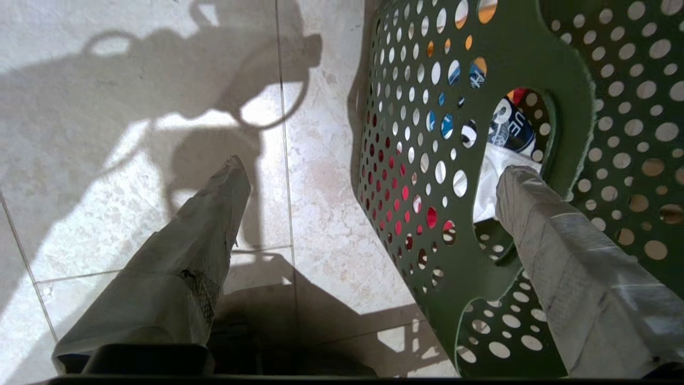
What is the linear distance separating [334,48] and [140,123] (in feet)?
0.932

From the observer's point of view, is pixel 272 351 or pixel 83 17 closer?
pixel 83 17

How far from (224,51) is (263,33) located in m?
0.058

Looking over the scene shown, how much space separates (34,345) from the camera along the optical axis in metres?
0.474

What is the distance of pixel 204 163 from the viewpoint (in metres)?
0.491

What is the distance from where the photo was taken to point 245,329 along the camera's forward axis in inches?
20.13

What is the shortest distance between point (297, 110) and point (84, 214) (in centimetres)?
31.8

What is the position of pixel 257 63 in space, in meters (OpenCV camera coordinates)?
(-0.116, -0.180, 0.479)

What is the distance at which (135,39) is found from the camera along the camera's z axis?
42.2cm

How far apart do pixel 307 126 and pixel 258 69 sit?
0.346 ft

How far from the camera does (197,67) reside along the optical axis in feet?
1.491

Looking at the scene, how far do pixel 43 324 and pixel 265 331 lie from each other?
12.06 inches

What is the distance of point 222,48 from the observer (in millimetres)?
459

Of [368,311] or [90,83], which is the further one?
[368,311]

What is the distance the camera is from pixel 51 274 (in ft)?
1.508

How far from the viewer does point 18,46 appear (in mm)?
386

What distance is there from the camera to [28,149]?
16.30 inches

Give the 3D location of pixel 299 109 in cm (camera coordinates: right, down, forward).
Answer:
(-6.2, -12.6, 51.5)

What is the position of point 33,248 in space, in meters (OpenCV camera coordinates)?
(-0.398, 0.071, 0.444)

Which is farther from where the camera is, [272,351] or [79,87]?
[272,351]

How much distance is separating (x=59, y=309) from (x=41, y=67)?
0.318 metres
